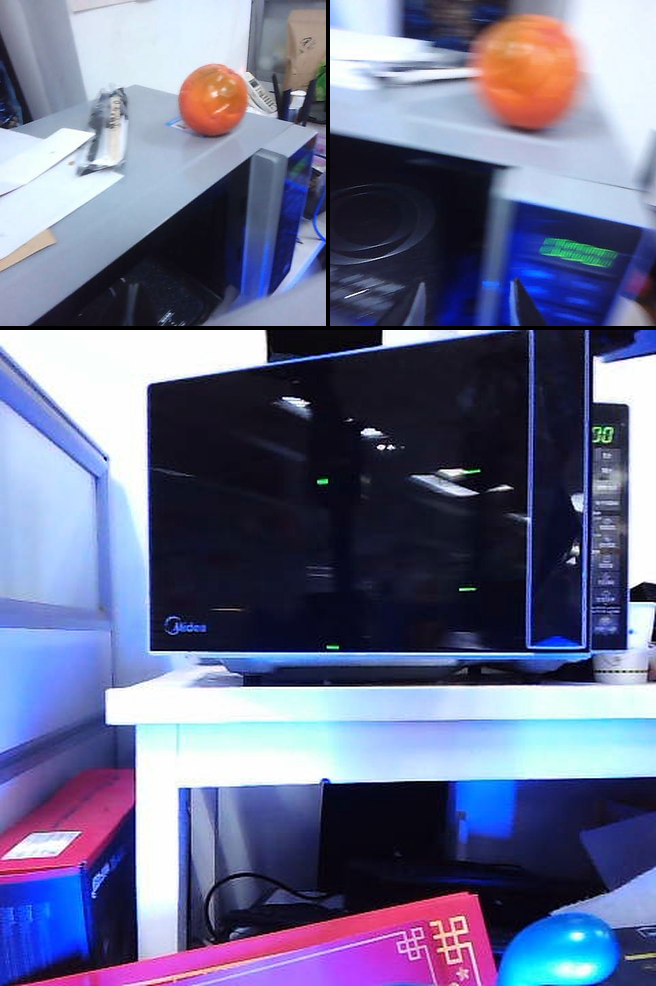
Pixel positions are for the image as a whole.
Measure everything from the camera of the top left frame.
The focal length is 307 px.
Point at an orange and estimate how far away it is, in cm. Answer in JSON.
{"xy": [213, 99], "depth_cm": 31.3}
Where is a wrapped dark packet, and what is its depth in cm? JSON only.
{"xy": [104, 130], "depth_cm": 36.8}
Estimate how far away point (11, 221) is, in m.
0.249
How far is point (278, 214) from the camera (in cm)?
34.9
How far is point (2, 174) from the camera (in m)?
0.308
